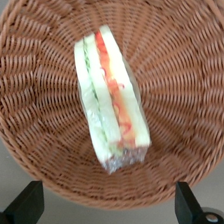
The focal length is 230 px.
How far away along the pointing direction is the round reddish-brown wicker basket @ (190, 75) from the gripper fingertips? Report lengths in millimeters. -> about 133 mm
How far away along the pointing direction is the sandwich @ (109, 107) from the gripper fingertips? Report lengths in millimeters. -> about 37 mm
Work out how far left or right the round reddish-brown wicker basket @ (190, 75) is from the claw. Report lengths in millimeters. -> right: 91 mm
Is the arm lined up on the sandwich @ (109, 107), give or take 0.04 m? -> no
